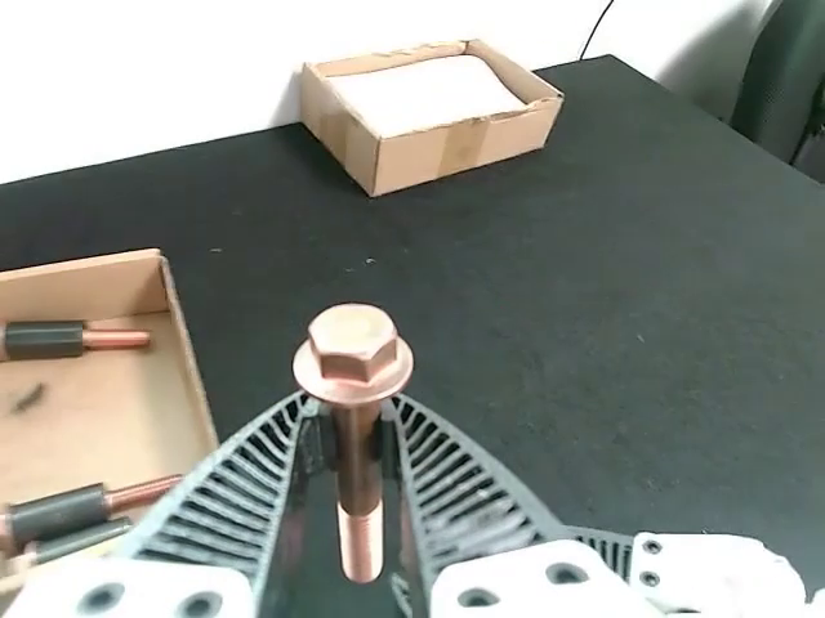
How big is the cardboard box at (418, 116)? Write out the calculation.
Physical size ≈ 21.1 cm
Edges: (314, 133), (562, 95)
Size in pixels = √((562 - 314)² + (133 - 95)²) = 251 px
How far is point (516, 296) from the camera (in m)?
0.394
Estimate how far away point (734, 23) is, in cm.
80.3
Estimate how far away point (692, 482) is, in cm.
31.7
